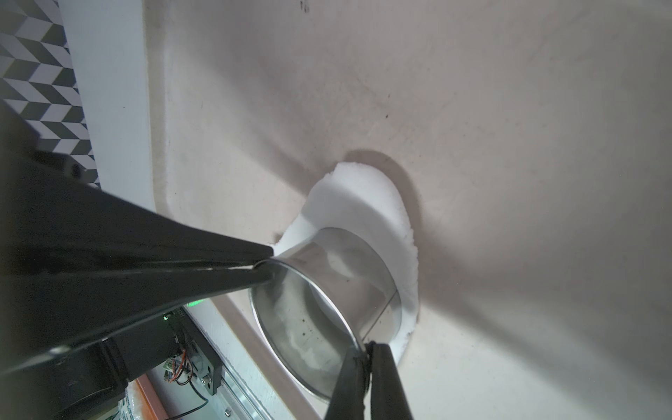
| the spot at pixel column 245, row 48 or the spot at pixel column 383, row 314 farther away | The spot at pixel column 245, row 48. |
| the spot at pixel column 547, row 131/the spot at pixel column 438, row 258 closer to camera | The spot at pixel column 547, row 131. |
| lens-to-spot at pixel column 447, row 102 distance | 3.4 inches. |
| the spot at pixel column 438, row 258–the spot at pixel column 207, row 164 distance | 7.0 inches. |
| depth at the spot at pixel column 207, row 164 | 7.3 inches. |
